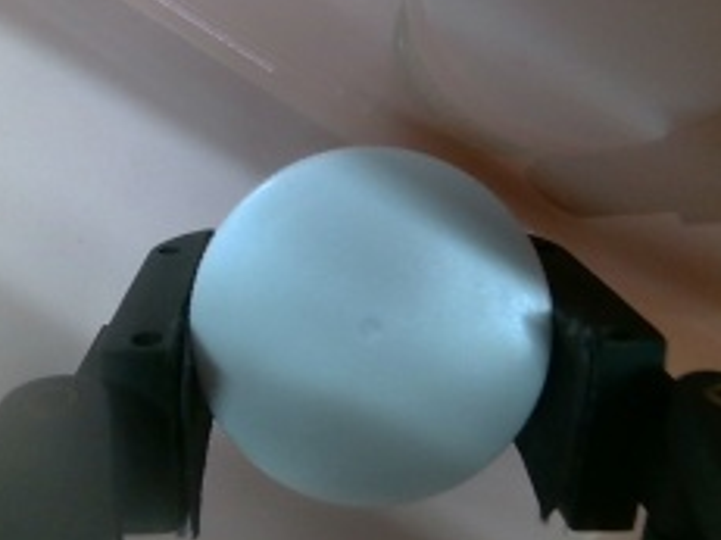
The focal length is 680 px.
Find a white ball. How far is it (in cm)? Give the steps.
Pixel: (369, 310)
Edges: (191, 327), (547, 327)
Span in the image = 547 - 191 = 356 px
Real span: about 4.3 cm
Depth = focal length * real span / span in the image = 680 * 4.3 / 356 = 8.2 cm
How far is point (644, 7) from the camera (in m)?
0.127
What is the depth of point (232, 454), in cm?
13.9
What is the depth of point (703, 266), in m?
0.132
